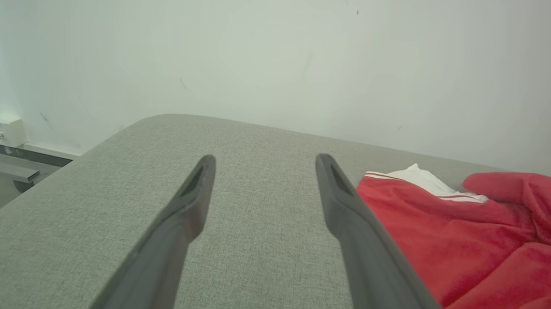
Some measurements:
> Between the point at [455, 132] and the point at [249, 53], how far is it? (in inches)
22.5 inches.
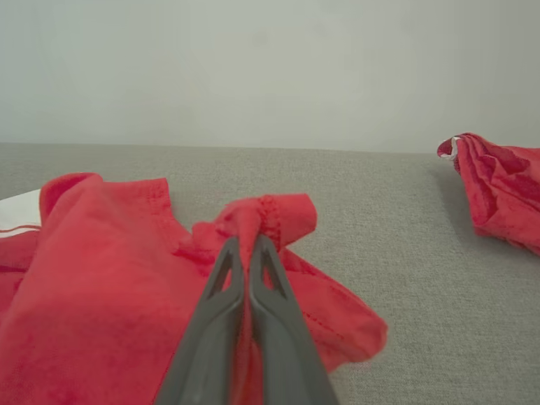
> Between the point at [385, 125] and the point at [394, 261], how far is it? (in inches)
14.2 inches.
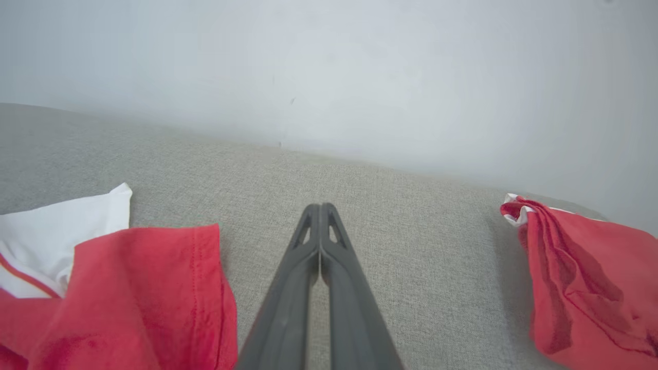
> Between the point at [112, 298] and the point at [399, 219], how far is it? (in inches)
9.0 inches.
